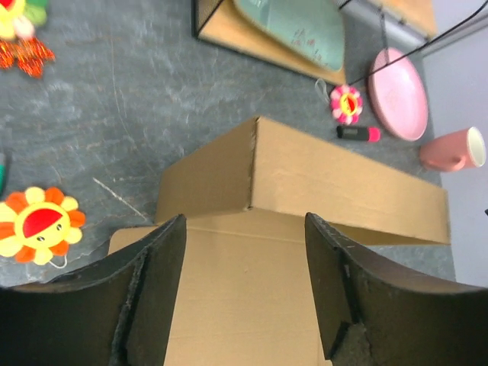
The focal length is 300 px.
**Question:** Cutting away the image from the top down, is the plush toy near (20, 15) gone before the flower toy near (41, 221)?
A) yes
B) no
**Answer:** A

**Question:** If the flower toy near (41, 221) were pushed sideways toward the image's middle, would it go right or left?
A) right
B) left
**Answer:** A

